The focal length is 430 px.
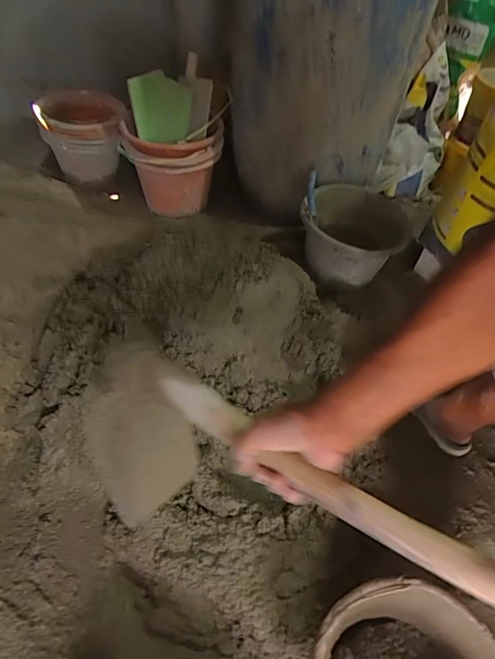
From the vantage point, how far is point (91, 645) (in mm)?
649

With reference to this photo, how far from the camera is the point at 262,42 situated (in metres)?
1.014

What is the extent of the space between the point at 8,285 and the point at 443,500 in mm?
1113

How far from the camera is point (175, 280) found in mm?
940

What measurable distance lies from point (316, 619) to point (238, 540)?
0.164m

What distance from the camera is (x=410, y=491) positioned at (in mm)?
981

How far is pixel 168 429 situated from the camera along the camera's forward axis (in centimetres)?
61.1

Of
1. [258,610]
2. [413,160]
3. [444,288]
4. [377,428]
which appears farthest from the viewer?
[413,160]

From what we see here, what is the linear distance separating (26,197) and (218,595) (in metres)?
1.096

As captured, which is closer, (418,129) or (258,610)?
(258,610)

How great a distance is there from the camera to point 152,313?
0.884 m

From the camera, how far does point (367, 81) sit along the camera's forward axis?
3.429 ft

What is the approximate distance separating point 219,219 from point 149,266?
412 millimetres

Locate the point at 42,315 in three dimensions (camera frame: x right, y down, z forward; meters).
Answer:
(-0.476, -0.032, 0.994)

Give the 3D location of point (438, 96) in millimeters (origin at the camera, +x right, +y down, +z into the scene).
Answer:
(605, -737, 1348)

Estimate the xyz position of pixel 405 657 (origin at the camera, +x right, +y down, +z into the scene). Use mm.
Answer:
(230, 477, 619)

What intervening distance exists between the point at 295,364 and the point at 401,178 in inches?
33.74

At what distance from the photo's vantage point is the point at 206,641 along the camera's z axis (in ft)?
2.148

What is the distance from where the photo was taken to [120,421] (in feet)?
1.834

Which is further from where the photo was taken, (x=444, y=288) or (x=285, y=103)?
(x=285, y=103)

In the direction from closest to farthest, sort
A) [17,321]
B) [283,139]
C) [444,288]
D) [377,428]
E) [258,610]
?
[444,288], [377,428], [258,610], [17,321], [283,139]

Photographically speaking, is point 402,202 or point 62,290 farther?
point 402,202

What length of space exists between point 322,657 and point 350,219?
3.428 feet
